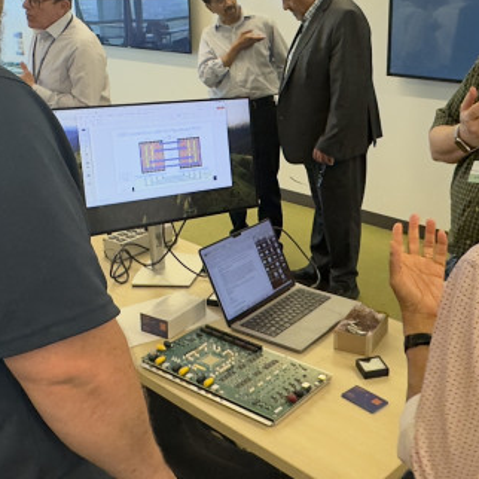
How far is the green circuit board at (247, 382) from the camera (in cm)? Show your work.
Edges: (141, 360), (329, 379)
True size ~ 39.3 cm
Apparent size = sqrt((329 - 141)**2 + (379 - 360)**2) = 189 px
Focal length ~ 610 px
Distance from the camera = focal length * true size / apparent size = 610 * 39.3 / 189 = 126.8 cm
